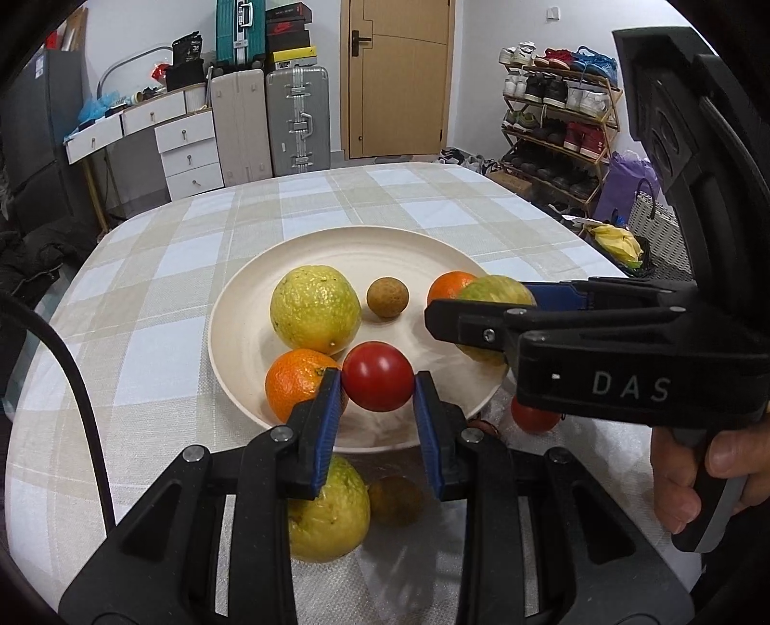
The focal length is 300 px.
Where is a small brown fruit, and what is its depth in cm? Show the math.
Location: (387, 298)
Edge pixels: (371, 283), (402, 311)
Span in pixels = √((402 - 371)² + (311 - 283)²) = 42 px
Physical span ≈ 3.3 cm
Depth = focal length · physical span / span in pixels = 300 · 3.3 / 42 = 23.6 cm
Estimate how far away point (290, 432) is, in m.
0.077
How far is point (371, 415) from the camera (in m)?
0.175
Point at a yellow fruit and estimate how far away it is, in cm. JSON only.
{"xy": [315, 307], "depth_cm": 16.8}
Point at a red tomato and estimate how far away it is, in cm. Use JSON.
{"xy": [378, 381], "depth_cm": 11.2}
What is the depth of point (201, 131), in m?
1.351
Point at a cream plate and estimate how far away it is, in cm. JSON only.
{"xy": [347, 245], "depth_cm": 29.6}
